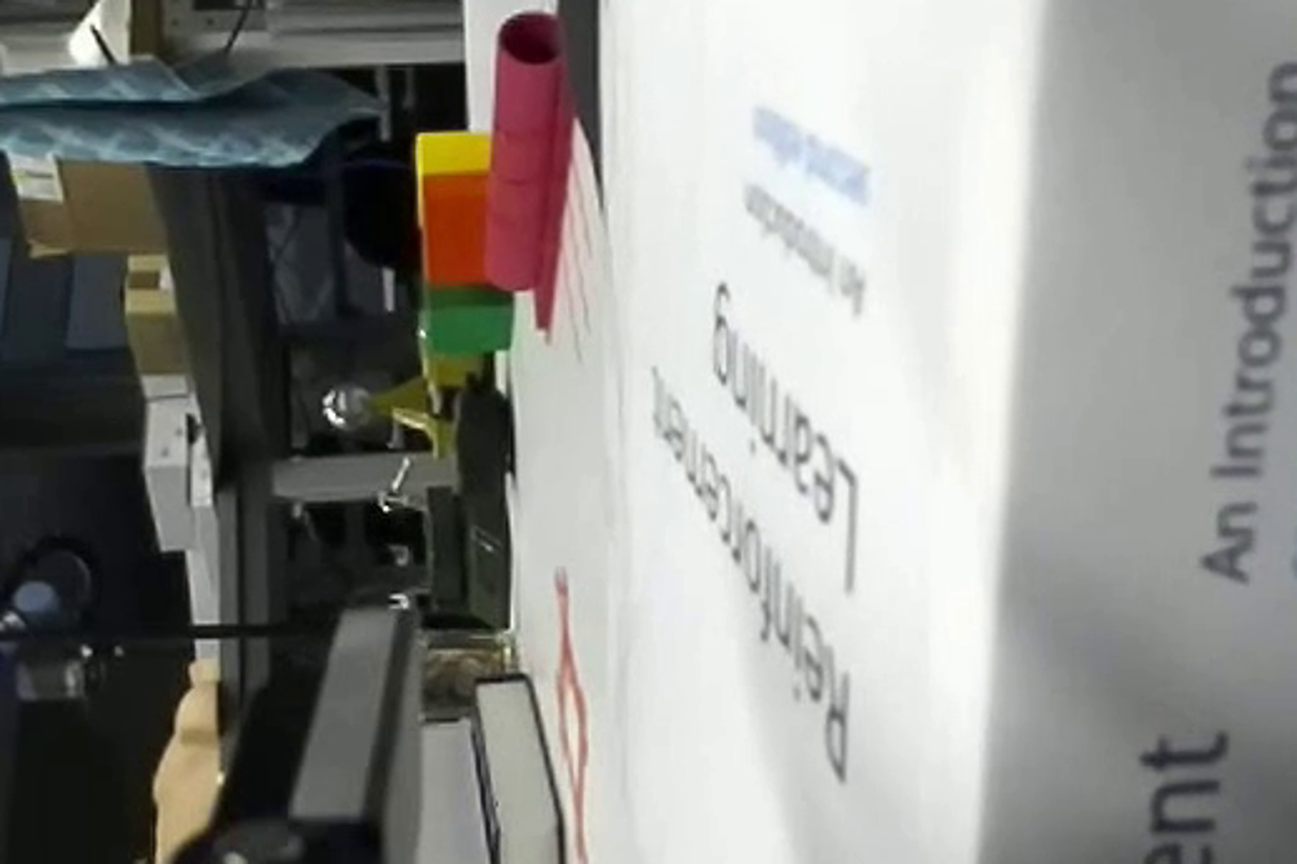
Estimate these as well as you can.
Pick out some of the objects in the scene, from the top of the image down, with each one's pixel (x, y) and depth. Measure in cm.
- pink cylinder: [532, 123]; 64.5 cm
- cardboard box: [63, 206]; 349.1 cm
- orange block: [451, 209]; 91.6 cm
- green block: [469, 321]; 98.6 cm
- cardboard box: [156, 341]; 344.7 cm

